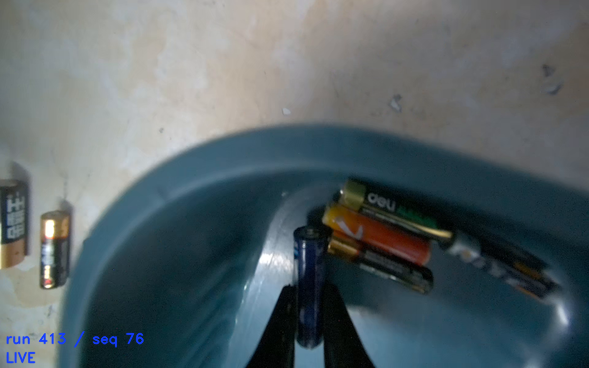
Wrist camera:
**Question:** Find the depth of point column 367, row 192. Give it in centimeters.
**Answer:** 8.1 cm

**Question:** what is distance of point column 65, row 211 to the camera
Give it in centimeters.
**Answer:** 11.6 cm

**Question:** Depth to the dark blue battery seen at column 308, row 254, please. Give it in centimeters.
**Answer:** 7.7 cm

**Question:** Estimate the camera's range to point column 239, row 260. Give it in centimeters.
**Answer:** 9.8 cm

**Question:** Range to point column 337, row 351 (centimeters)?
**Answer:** 6.1 cm

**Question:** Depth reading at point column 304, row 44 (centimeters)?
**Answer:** 8.5 cm

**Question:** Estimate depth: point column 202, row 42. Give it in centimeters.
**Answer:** 9.1 cm

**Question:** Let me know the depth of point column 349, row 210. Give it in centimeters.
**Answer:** 8.2 cm

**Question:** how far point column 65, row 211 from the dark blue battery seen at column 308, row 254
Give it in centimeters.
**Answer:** 14.2 cm

